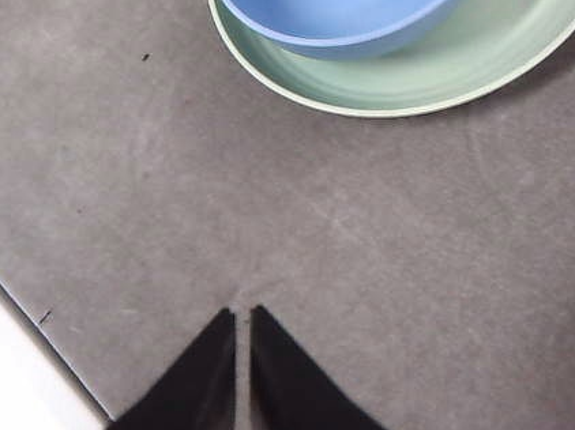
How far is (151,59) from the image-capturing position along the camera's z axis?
0.354 metres

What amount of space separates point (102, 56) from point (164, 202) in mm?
107

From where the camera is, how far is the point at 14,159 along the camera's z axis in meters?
0.360

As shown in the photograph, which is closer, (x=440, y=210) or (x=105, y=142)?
(x=440, y=210)

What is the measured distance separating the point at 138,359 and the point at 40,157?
0.451ft

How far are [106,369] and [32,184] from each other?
12.0cm

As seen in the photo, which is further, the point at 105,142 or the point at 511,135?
the point at 105,142

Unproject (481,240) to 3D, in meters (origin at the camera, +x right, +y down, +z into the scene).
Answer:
(0.086, 0.011, 0.282)

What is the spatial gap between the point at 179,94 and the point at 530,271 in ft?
0.661

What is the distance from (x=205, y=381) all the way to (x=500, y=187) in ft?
0.737

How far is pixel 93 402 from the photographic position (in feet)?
1.020

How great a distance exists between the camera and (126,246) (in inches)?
12.89

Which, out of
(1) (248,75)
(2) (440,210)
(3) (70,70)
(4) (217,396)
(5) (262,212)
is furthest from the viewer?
(3) (70,70)

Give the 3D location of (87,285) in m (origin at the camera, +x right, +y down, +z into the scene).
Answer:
(-0.108, 0.038, 0.327)

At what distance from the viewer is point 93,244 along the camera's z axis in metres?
0.333

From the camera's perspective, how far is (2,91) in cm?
37.6

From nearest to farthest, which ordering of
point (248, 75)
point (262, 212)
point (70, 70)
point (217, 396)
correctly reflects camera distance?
point (217, 396) → point (262, 212) → point (248, 75) → point (70, 70)

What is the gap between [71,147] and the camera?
0.352 metres

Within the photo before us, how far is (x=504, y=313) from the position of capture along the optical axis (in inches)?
10.76

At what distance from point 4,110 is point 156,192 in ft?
0.409

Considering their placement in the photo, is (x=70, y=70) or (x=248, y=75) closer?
(x=248, y=75)

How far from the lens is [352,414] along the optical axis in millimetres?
85

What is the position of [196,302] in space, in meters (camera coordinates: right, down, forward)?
(-0.046, 0.044, 0.310)
